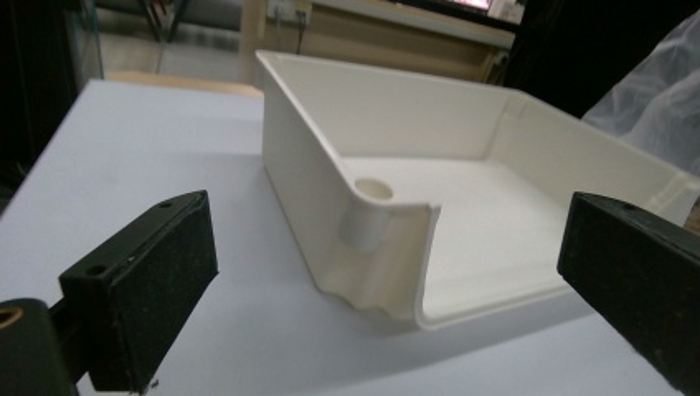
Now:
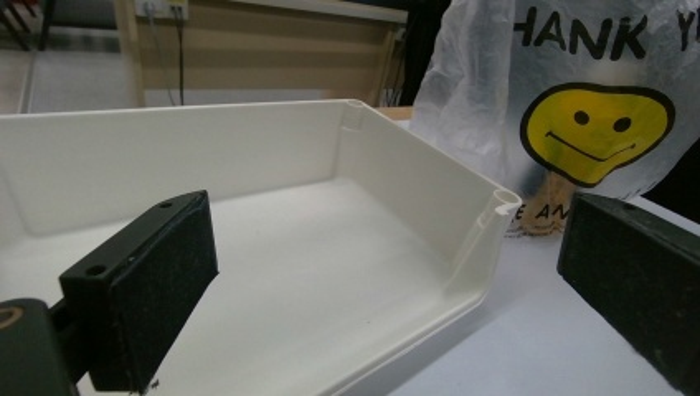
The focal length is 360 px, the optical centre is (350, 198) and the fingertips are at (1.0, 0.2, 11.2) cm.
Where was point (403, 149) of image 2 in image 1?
[570, 138]
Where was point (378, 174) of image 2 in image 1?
[534, 160]
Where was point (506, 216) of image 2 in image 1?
[695, 192]
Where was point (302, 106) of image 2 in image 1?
[466, 89]
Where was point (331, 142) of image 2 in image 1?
[488, 127]
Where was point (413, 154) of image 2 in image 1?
[581, 142]
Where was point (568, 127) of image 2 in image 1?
out of view
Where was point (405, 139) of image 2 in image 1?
[573, 129]
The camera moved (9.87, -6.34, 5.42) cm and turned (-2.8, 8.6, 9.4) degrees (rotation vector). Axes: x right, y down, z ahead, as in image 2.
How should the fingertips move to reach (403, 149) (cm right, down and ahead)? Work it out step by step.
Same point in image 1: (570, 138)
Lens distortion: small
Without the rotation = (570, 138) rotated by (2.8, -8.6, -9.4) degrees = (491, 96)
Shift in x = 491 - 403 = 88 px
Pixels from centre = 491 - 350 = 141 px
Depth = (focal length · move right - pixels from centre · move ahead) / shift = (360 · 9.87 - 141 · 5.42) / 88 = (3553.2 - 764.22) / 88 = 2788.98 / 88 = 31.7 cm
Right of the camera = (x - centre x) · depth / focal length = (403 - 350) · 31.7 / 360 = 4.7 cm
Down from the camera = (y - centre y) · depth / focal length = (149 - 198) · 31.7 / 360 = -4.3 cm
From the fingertips = (right, down, depth) - fingertips = (4.7, -4.3, 31.7) - (1.0, 0.2, 11.2) = (3.7, -4.5, 20.5) cm
Would the fingertips close on that exact spot? no
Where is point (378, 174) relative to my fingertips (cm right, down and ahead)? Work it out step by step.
Same point in image 1: (534, 160)
Lens distortion: small
Without the rotation = (534, 160) rotated by (2.8, -8.6, -9.4) degrees = (462, 121)
Shift in x = 462 - 378 = 84 px
Pixels from centre = 462 - 350 = 112 px
Depth = (focal length · move right - pixels from centre · move ahead) / shift = (360 · 9.87 - 112 · 5.42) / 84 = (3553.2 - 607.04) / 84 = 2946.16 / 84 = 35.1 cm
Right of the camera = (x - centre x) · depth / focal length = (378 - 350) · 35.1 / 360 = 2.7 cm
Down from the camera = (y - centre y) · depth / focal length = (174 - 198) · 35.1 / 360 = -2.3 cm
From the fingertips = (right, down, depth) - fingertips = (2.7, -2.3, 35.1) - (1.0, 0.2, 11.2) = (1.7, -2.5, 23.9) cm
Would the fingertips close on that exact spot? no
